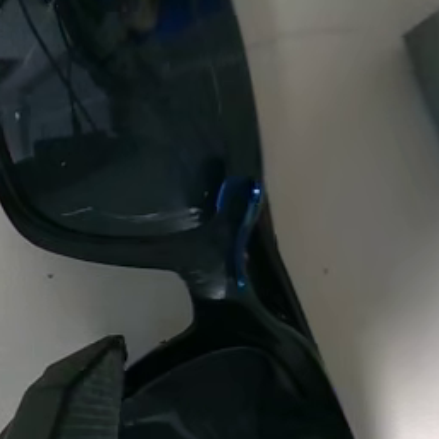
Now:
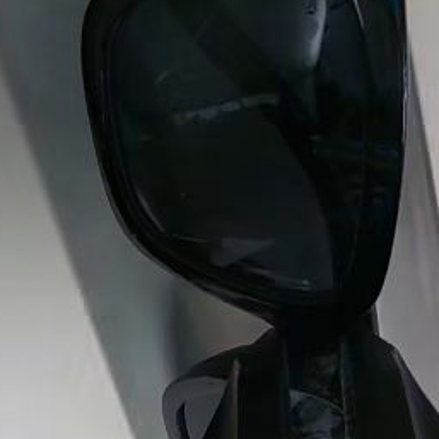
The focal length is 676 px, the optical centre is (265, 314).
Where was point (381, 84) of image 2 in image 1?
moved
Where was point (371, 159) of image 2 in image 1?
moved
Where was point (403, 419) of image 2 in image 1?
on the gripper
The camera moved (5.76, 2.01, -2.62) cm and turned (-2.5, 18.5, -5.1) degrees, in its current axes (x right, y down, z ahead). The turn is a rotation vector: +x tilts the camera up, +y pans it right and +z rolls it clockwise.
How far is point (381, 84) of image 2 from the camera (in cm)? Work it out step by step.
Same point in image 1: it moved, so can't triangulate
Depth ≈ 11.3 cm
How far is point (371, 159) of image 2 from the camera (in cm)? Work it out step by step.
Same point in image 1: it moved, so can't triangulate
Depth ≈ 11.7 cm
